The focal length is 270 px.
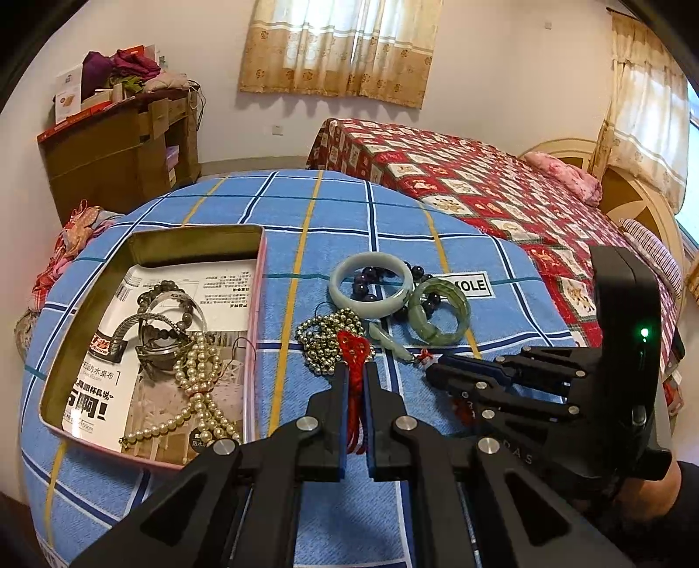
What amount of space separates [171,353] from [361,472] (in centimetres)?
14.2

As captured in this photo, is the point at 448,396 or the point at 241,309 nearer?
the point at 448,396

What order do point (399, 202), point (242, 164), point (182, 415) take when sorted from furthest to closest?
point (242, 164)
point (399, 202)
point (182, 415)

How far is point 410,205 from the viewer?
1.224 feet

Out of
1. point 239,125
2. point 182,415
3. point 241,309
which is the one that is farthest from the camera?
point 239,125

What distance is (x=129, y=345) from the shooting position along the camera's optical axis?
0.158 metres

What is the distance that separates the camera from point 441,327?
0.759 ft

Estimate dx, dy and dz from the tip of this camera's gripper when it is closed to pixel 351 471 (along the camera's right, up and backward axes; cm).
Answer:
(0.0, -6.5, -0.5)

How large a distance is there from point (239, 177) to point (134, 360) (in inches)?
13.43

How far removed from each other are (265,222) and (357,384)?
25.1cm

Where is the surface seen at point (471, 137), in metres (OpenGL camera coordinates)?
(1.194, 1.640, -2.144)

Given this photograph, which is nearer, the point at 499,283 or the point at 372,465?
the point at 372,465

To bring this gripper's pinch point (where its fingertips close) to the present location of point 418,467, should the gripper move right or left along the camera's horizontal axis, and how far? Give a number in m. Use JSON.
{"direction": "right", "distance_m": 0.017}

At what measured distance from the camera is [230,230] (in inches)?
8.62

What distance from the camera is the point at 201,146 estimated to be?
1.652 meters

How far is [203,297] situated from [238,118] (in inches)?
83.60

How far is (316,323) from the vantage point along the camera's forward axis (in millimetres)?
209

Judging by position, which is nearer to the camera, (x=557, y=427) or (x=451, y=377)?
(x=557, y=427)

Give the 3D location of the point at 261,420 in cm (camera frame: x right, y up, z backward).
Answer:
(-5.7, -7.6, -15.2)

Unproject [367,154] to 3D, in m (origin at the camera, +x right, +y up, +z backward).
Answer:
(0.044, 0.439, -0.722)

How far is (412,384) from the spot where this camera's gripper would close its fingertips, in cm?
7.4

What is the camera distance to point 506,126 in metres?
1.965

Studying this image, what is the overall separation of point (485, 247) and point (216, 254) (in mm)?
301

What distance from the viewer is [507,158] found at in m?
1.368

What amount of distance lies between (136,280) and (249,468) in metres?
0.244

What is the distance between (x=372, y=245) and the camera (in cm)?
29.8

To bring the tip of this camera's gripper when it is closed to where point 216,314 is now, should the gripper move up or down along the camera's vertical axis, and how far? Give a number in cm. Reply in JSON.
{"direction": "up", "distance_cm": 2.4}
